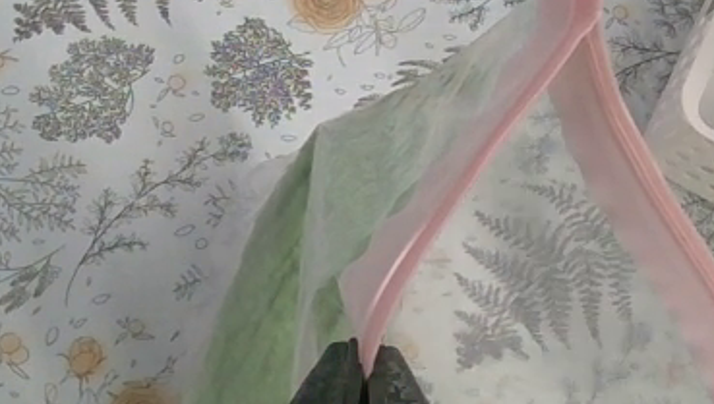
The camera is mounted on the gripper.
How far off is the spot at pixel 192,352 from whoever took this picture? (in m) 0.433 m
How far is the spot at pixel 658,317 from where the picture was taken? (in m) 0.464 m
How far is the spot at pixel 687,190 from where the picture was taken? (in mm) 484 mm
